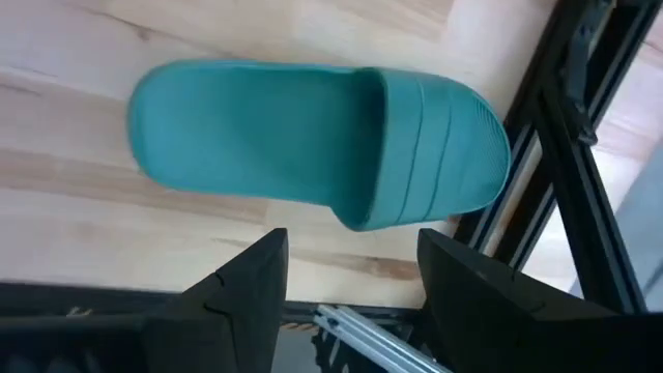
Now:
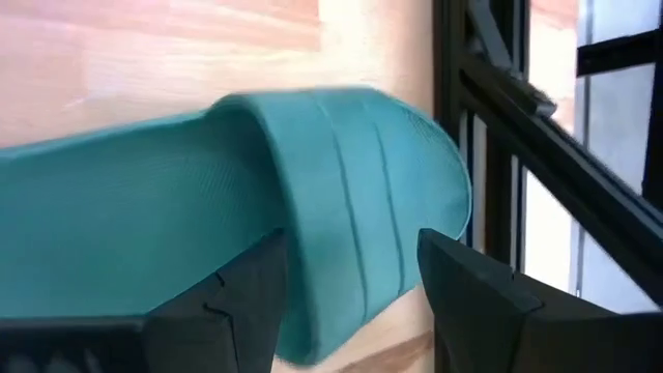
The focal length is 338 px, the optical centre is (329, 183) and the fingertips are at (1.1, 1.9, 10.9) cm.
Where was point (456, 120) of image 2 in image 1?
[521, 125]
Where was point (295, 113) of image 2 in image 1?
[404, 87]
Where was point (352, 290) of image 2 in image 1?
[397, 199]
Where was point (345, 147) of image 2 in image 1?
[426, 116]
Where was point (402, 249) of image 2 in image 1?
[436, 192]
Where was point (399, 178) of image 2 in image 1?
[452, 149]
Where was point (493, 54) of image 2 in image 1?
[571, 85]
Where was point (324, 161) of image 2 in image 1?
[411, 120]
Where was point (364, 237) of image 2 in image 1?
[415, 173]
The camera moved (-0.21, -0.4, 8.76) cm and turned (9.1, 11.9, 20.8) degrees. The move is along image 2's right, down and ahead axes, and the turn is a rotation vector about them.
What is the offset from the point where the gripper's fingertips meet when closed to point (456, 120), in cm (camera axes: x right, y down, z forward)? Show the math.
Same point in image 1: (521, 125)
Lens distortion: small
Without the rotation = (521, 125) rotated by (-9.1, -11.9, -20.8) degrees = (415, 135)
Shift in x = 415 - 456 = -41 px
Pixels from centre = 415 - 329 = 86 px
Depth = (focal length · move right - pixels from centre · move ahead) / shift = (338 · (-0.21) - 86 · 8.76) / (-41) = (-70.98 - 753.36) / (-41) = -824.34 / (-41) = 20.1 cm
Right of the camera = (x - centre x) · depth / focal length = (456 - 329) · 20.1 / 338 = 7.6 cm
Down from the camera = (y - centre y) · depth / focal length = (120 - 183) · 20.1 / 338 = -3.7 cm
Offset = (right, down, depth) - fingertips = (7.6, -3.7, 20.1) - (1.1, 1.9, 10.9) = (6.5, -5.6, 9.2) cm
Would the fingertips close on that exact spot? no
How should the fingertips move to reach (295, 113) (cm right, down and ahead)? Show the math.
Same point in image 1: (404, 87)
Lens distortion: small
Without the rotation = (404, 87) rotated by (-9.1, -11.9, -20.8) degrees = (305, 136)
Shift in y = 136 - 113 = 23 px
Pixels from centre = 136 - 183 = -47 px
Depth = (focal length · move down - pixels from centre · move ahead) / shift = (338 · (-0.4) - (-47) · 8.76) / 23 = (-135.2 - (-411.72)) / 23 = 276.52 / 23 = 12.0 cm
Right of the camera = (x - centre x) · depth / focal length = (295 - 329) · 12.0 / 338 = -1.2 cm
Down from the camera = (y - centre y) · depth / focal length = (113 - 183) · 12.0 / 338 = -2.5 cm
Offset = (right, down, depth) - fingertips = (-1.2, -2.5, 12.0) - (1.1, 1.9, 10.9) = (-2.3, -4.4, 1.1) cm
Would the fingertips close on that exact spot? no
